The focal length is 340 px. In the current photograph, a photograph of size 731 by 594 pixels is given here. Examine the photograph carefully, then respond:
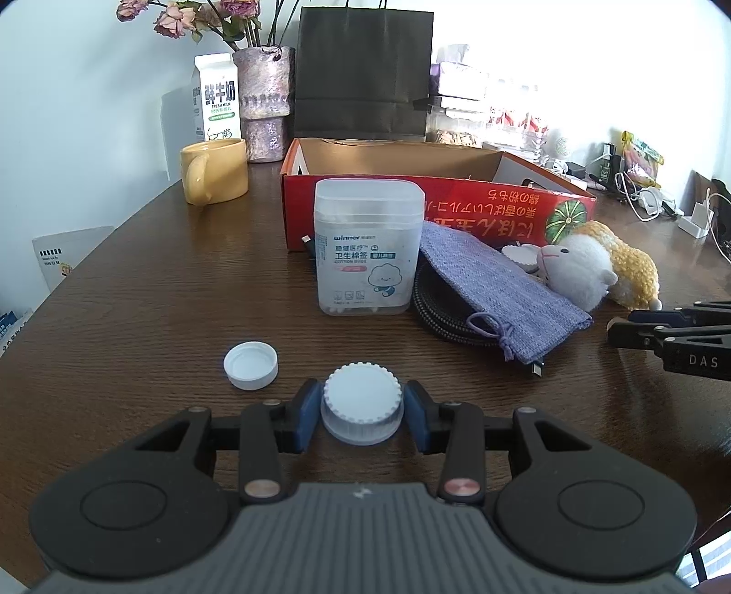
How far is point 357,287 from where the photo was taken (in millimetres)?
212

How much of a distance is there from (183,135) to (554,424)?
2.857 feet

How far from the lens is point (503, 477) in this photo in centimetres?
13.3

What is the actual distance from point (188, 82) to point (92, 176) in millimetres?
388

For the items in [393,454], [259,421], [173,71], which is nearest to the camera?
[259,421]

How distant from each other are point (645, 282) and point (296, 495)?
308 mm

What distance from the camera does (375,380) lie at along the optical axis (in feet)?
0.503

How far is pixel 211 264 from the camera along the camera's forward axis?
11.06 inches

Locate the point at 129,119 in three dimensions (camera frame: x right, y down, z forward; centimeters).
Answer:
(-58.2, -46.3, 60.8)

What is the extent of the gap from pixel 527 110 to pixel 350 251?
0.726 m

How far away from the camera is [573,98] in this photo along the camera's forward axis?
0.632 metres

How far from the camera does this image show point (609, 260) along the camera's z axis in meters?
0.221

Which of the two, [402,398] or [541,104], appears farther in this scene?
[541,104]

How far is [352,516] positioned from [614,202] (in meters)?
0.877

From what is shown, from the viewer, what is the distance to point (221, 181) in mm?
400

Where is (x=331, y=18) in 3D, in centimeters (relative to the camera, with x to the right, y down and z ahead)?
(-5.8, -53.7, 46.8)

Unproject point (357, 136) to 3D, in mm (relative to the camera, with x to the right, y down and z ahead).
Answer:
(-12, -326, 603)

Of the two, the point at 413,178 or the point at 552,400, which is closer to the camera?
the point at 552,400

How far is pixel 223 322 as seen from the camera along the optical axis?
21.9cm

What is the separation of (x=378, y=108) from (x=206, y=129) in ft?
1.058

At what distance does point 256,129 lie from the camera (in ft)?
1.899

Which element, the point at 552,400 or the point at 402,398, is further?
the point at 552,400

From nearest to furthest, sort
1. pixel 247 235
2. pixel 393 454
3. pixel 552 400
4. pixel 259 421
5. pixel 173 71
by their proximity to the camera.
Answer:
pixel 259 421 → pixel 393 454 → pixel 552 400 → pixel 247 235 → pixel 173 71
